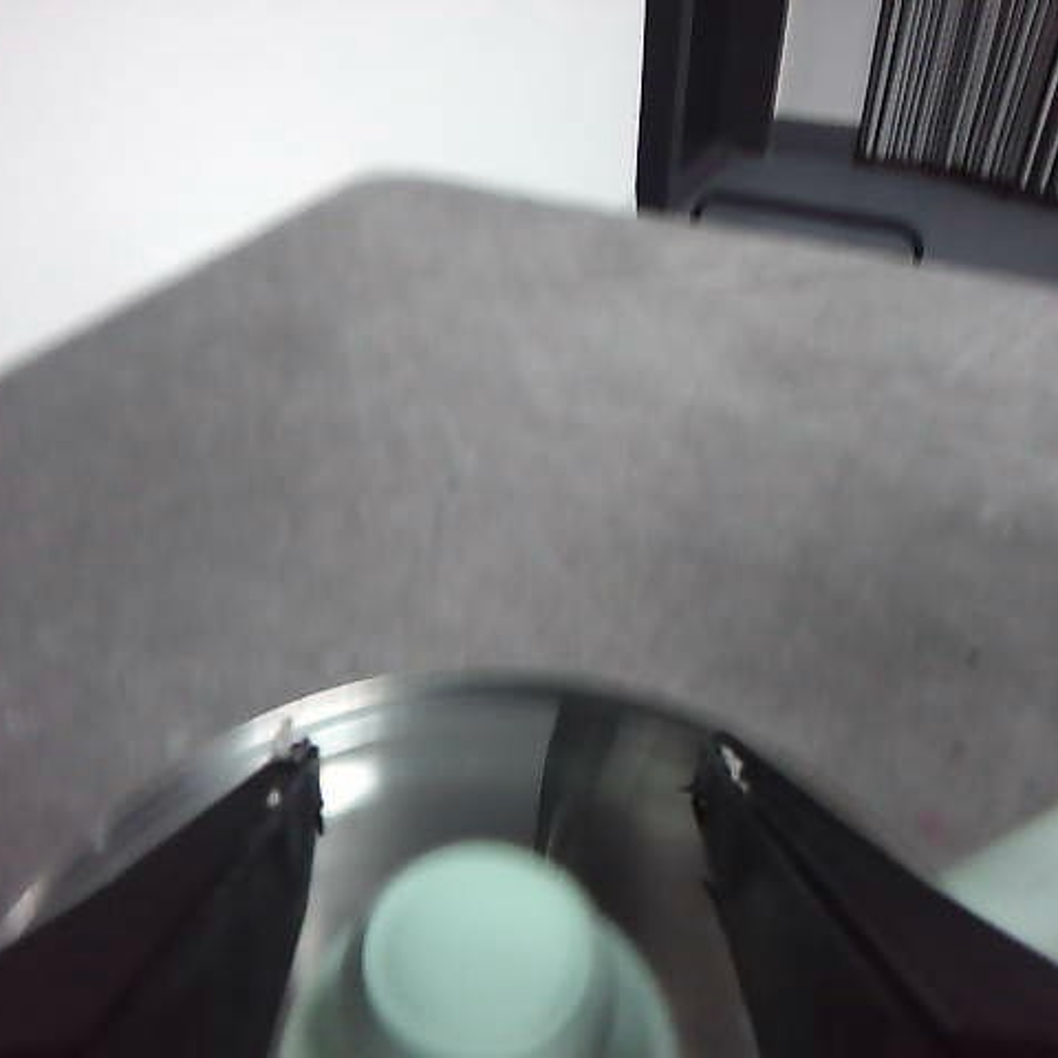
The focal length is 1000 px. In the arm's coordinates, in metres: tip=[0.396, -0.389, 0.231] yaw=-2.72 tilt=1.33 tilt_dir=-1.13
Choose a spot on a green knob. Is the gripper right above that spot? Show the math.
Green knob: pixel (479, 953)
Where the gripper would land: (526, 832)
Offset right in the image: about -0.006 m
Offset up in the image: about -0.017 m
Image right, in the arm's axes = (cos(yaw), sin(yaw)) = (cos(-2.72), sin(-2.72)) = (-0.912, -0.409)
Image up, in the arm's axes = (-sin(yaw), cos(yaw)) = (0.409, -0.912)
Move = offset right * image right + offset up * image up = -0.006 * (-0.912, -0.409) + (-0.017) * (0.409, -0.912) = (-0.001, 0.018) m
Target = tip + move = (0.396, -0.389) + (-0.001, 0.018) = (0.395, -0.371) m
Distance to move = sqrt((-0.001)^2 + 0.018^2) = 0.018 m
Lined up (within 0.02 m)? 0.018 < 0.02, so yes
